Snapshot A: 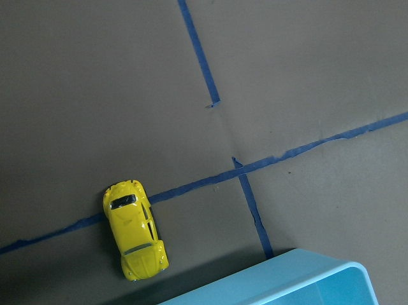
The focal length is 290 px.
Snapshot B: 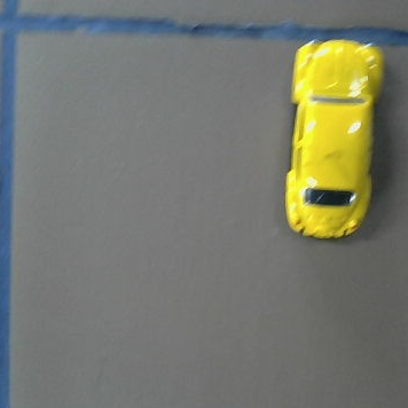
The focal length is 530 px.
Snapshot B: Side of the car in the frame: right.
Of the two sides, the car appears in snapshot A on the left.
